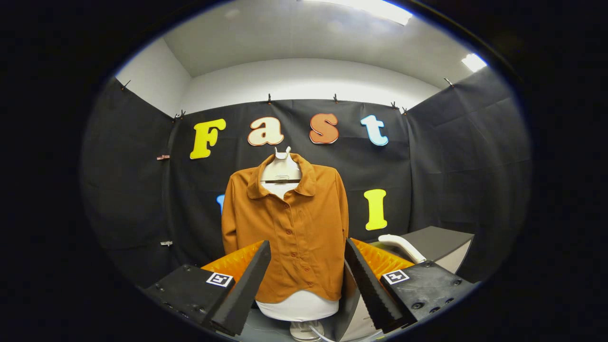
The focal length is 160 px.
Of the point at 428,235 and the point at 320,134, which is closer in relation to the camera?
the point at 428,235

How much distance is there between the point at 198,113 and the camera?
966 mm

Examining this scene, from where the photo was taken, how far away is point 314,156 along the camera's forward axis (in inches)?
38.99

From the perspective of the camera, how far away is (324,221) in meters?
0.485

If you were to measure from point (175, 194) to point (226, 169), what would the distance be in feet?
1.639

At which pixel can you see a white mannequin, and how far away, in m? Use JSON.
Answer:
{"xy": [281, 172], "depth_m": 0.510}

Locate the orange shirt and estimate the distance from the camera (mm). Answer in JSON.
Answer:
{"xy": [289, 232], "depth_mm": 454}

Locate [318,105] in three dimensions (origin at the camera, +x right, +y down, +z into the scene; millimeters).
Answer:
(86, -620, 1060)

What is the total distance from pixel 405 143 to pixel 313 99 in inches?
33.91

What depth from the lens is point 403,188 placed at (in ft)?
3.329

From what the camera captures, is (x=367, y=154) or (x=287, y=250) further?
(x=367, y=154)

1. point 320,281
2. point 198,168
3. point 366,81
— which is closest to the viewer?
point 320,281

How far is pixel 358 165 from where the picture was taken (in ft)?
3.309

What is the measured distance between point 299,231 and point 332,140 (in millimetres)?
770

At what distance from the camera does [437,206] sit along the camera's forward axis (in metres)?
0.829

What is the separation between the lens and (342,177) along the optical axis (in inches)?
38.27

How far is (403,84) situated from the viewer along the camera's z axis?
125.9 centimetres

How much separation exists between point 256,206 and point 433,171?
3.997 ft

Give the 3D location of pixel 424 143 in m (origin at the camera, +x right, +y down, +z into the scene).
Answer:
(0.968, -0.324, 0.994)
